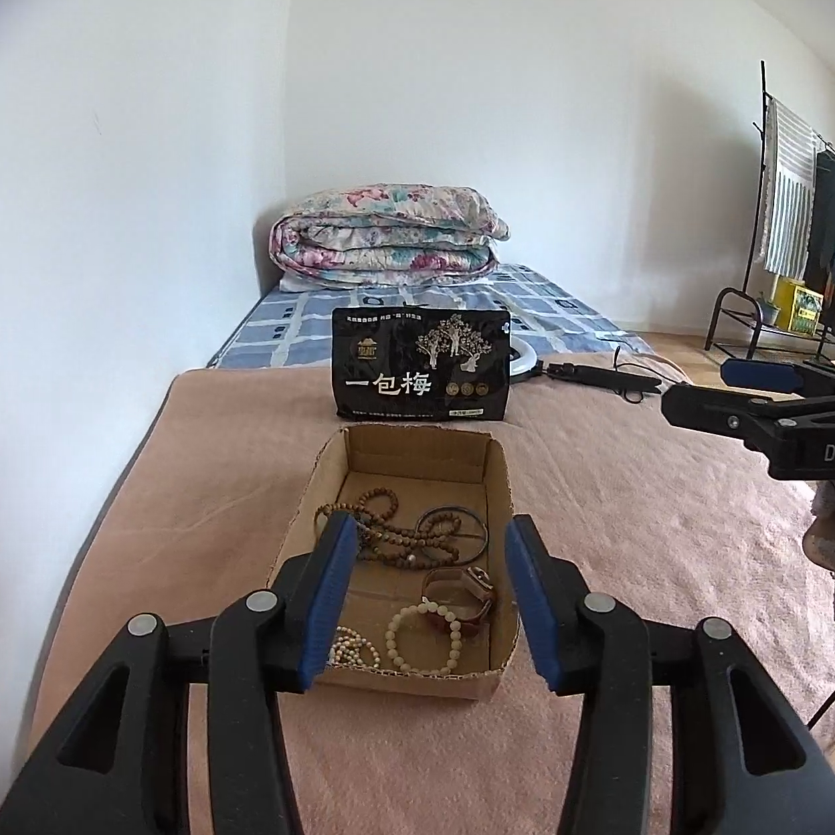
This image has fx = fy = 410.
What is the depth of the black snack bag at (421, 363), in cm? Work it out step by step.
Real size ≈ 23.5 cm
Edge pixels: (331, 363), (510, 363)
Apparent size = 510 - 331 = 179 px
Depth = focal length · real size / apparent size = 410 · 23.5 / 179 = 53.8 cm
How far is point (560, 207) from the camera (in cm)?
162.5
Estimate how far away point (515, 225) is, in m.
1.653
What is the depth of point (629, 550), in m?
0.365
